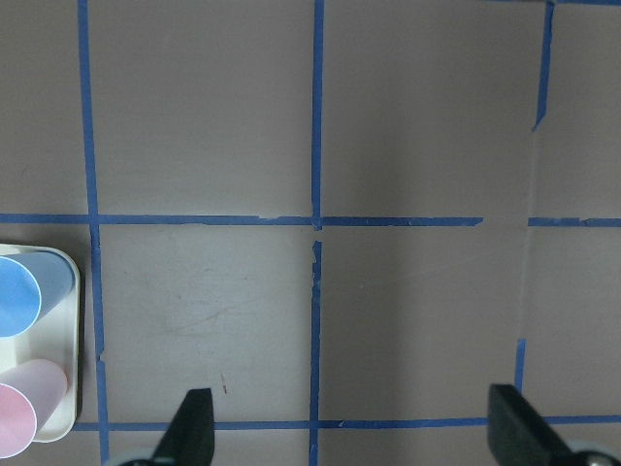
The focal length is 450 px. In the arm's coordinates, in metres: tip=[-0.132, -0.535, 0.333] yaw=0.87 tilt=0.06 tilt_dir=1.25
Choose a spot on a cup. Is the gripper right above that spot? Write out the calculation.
Cup: at (33, 387)
Where the gripper would land: (310, 258)
Offset right in the picture ≈ -0.276 m
Offset up in the picture ≈ -0.112 m
Picture right, in the arm's axes = (cos(yaw), sin(yaw)) = (cos(0.87), sin(0.87)) = (0.645, 0.764)
Picture up, in the arm's axes = (-sin(yaw), cos(yaw)) = (-0.764, 0.645)
Move = offset right * picture right + offset up * picture up = -0.276 * (0.645, 0.764) + (-0.112) * (-0.764, 0.645) = (-0.092, -0.283) m
New position = tip + move = (-0.132, -0.535) + (-0.092, -0.283) = (-0.224, -0.818) m
Length of the move = sqrt((-0.092)^2 + (-0.283)^2) = 0.298 m
Lined up (within 0.02 m)? 0.298 >= 0.02, so no
